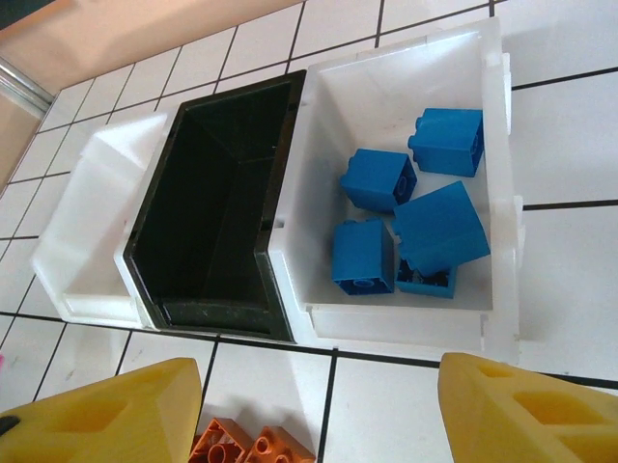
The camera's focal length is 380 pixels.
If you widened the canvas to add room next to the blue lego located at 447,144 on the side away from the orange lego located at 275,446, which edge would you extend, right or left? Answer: Right
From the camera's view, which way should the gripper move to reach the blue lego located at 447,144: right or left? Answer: Right
